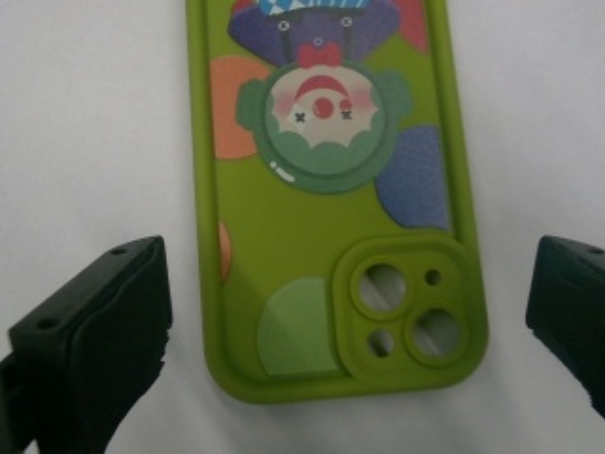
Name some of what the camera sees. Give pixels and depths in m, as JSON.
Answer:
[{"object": "green phone case", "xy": [341, 199], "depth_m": 0.113}]

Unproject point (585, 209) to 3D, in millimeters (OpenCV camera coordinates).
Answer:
(86, -5, 123)

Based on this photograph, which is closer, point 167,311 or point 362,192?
point 167,311

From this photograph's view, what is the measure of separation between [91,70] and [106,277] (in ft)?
0.291

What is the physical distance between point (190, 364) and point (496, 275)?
0.308ft

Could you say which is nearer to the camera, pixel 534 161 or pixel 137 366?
pixel 137 366

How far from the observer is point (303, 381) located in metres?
0.110

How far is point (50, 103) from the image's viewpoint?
129 millimetres

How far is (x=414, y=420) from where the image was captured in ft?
0.384

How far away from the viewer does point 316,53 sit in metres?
0.118

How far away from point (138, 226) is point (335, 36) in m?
0.080

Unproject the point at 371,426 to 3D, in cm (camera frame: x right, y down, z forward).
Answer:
(2.0, 5.7, 11.7)

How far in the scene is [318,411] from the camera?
0.386ft

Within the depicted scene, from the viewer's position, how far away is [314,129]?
0.378 ft

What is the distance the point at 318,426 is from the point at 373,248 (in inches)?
2.11

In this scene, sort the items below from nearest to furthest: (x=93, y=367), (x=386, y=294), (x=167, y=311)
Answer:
(x=93, y=367) < (x=167, y=311) < (x=386, y=294)

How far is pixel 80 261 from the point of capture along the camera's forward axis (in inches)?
4.85

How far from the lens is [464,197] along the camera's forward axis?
0.117 meters
